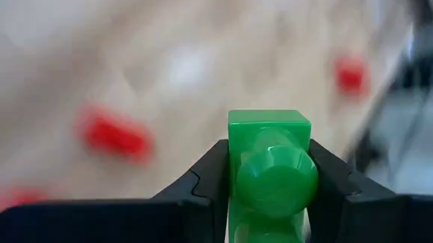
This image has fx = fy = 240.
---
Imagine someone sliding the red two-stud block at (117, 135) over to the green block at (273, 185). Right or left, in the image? Right
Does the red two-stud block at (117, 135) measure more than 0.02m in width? Yes
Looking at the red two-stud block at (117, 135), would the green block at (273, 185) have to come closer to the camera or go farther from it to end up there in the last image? Farther
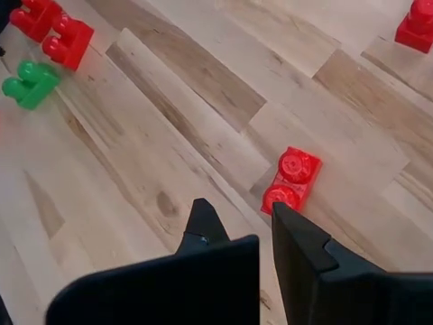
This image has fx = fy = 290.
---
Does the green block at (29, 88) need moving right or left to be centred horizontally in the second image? Right
